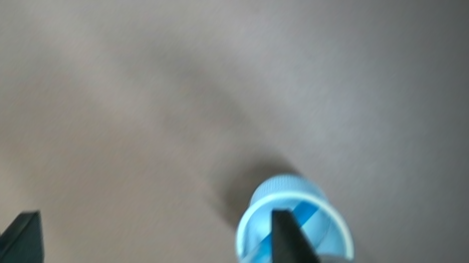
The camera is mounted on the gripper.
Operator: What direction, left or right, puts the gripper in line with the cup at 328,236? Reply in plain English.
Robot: Relative to the gripper, the cup at 328,236 is on the right.
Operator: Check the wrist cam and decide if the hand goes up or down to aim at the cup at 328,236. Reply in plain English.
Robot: In the camera picture, the vertical way to aim at the cup at 328,236 is down.
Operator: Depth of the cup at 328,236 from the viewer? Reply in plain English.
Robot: The camera sees the cup at 328,236 at a depth of 14.5 inches.
